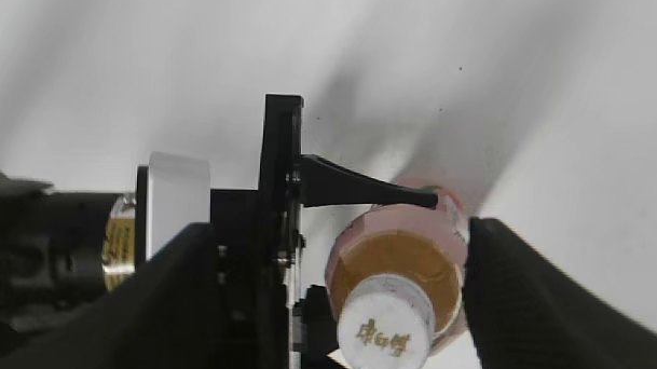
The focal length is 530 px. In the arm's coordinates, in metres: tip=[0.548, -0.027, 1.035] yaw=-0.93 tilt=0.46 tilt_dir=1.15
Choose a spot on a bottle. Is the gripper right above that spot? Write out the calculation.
Bottle: pixel (396, 262)
Going straight down, the gripper lands at: (393, 204)
Offset right in the picture ≈ 0.004 m
Offset up in the picture ≈ -0.018 m
Picture right, in the arm's axes = (cos(yaw), sin(yaw)) = (cos(-0.93), sin(-0.93)) = (0.598, -0.802)
Picture up, in the arm's axes = (-sin(yaw), cos(yaw)) = (0.802, 0.598)
Move = offset right × picture right + offset up × picture up = 0.004 × (0.598, -0.802) + (-0.018) × (0.802, 0.598) = (-0.012, -0.014) m
Goal = tip + move = (0.548, -0.027) + (-0.012, -0.014) = (0.536, -0.041) m
Length of the move = √((-0.012)² + (-0.014)²) = 0.018 m
Lined up (within 0.02 m)? 0.018 < 0.02, so yes
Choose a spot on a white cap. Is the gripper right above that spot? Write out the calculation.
White cap: pixel (386, 314)
Going straight down, the gripper lands at: (393, 204)
Offset right in the picture ≈ 0.006 m
Offset up in the picture ≈ -0.024 m
Picture right, in the arm's axes = (cos(yaw), sin(yaw)) = (cos(-0.93), sin(-0.93)) = (0.598, -0.802)
Picture up, in the arm's axes = (-sin(yaw), cos(yaw)) = (0.802, 0.598)
Move = offset right × picture right + offset up × picture up = 0.006 × (0.598, -0.802) + (-0.024) × (0.802, 0.598) = (-0.016, -0.019) m
Goal = tip + move = (0.548, -0.027) + (-0.016, -0.019) = (0.532, -0.046) m
Length of the move = √((-0.016)² + (-0.019)²) = 0.025 m
Lined up (within 0.02 m)? 0.025 ≥ 0.02, so no
